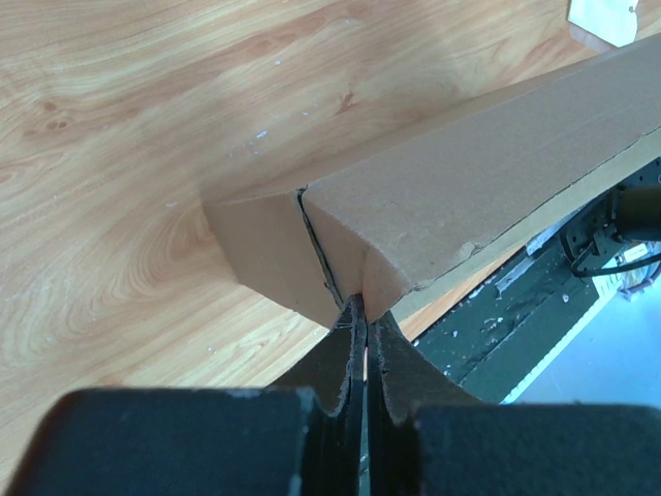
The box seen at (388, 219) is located 0.03 metres from the end effector's fingertips.
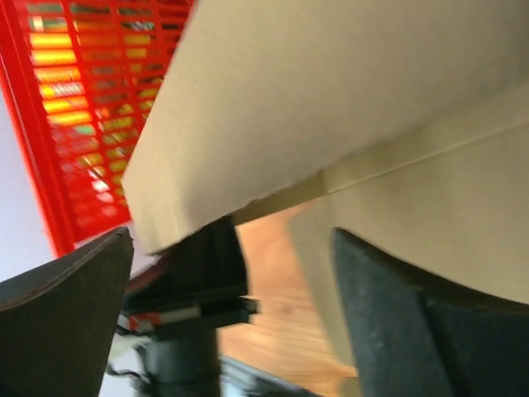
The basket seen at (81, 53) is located 0.31 metres from the end effector's fingertips.
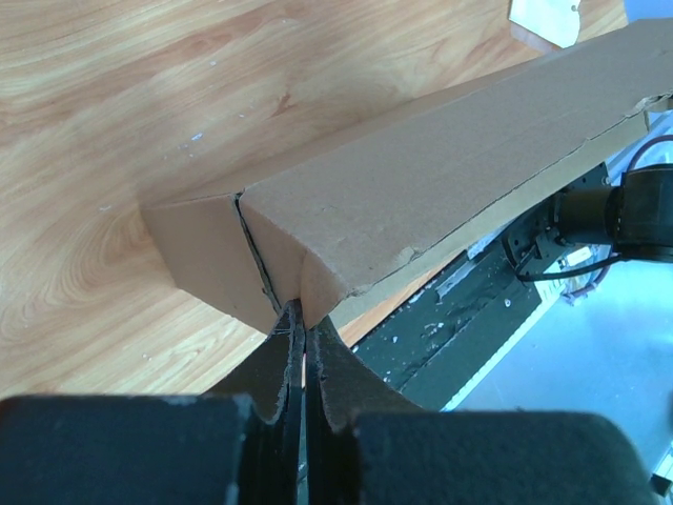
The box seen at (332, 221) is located 0.03 metres from the end effector's fingertips.
